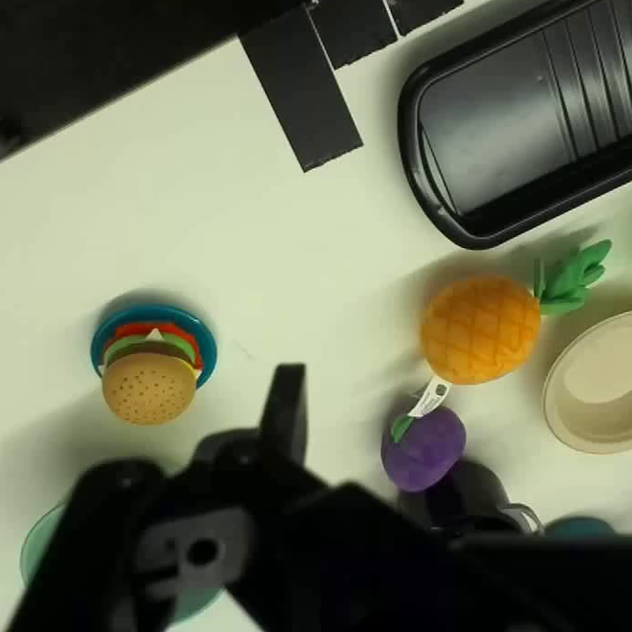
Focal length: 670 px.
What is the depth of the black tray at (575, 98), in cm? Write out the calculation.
Physical size ~ 14.8 cm
Edge pixels: (532, 10), (616, 185)
Size in pixels = sqrt((616 - 532)**2 + (185 - 10)**2) = 194 px
Distance from the camera = focal length * physical size / size in pixels = 670 * 14.8 / 194 = 51.1 cm
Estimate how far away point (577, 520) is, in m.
0.741
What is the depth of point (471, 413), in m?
0.648
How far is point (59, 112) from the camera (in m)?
1.274
